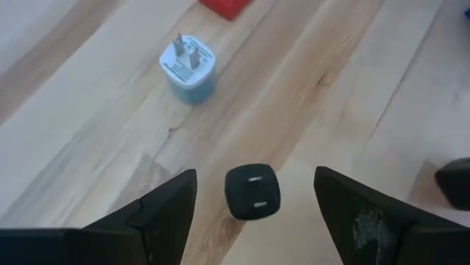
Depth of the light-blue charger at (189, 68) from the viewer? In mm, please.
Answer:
Depth: 145 mm.
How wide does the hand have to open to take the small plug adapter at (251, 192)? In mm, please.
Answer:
It's about 30 mm across.
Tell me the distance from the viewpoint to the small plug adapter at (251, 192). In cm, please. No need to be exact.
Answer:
The camera is 13 cm from the small plug adapter at (251, 192).
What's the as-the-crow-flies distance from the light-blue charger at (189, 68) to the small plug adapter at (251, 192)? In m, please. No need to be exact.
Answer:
Just about 0.08 m.
